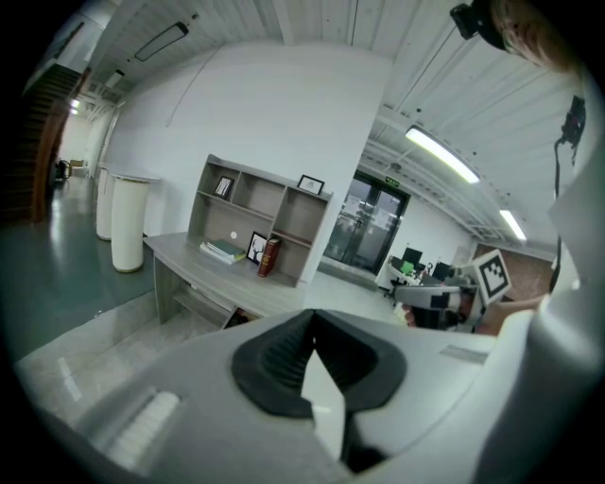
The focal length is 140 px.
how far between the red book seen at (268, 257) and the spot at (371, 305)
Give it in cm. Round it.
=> Roughly 279 cm.
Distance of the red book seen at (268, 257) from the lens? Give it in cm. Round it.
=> Roughly 81 cm.
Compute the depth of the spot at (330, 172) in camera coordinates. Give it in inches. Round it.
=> Roughly 34 in.
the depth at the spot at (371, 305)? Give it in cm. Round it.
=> Roughly 274 cm.
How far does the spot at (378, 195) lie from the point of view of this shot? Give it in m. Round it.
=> Roughly 3.63 m.
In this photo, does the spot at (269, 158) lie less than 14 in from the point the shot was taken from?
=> No.
